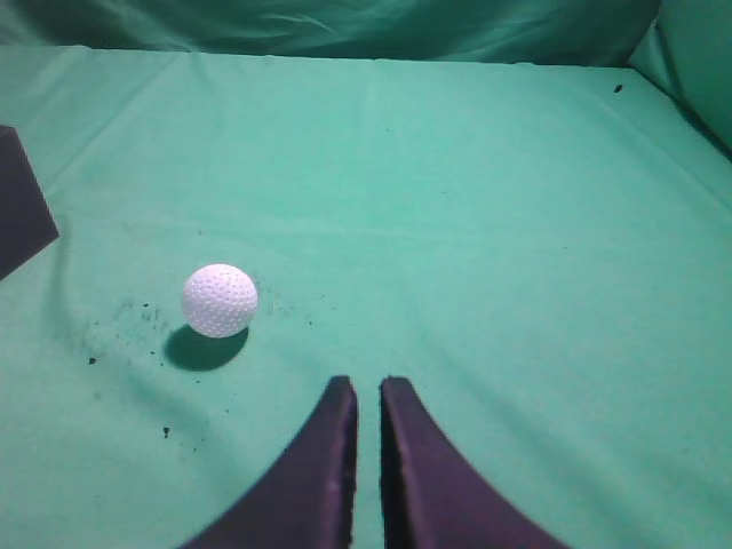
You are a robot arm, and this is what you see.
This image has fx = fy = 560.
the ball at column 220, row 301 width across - 3.8cm
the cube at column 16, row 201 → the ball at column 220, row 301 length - 15.9cm
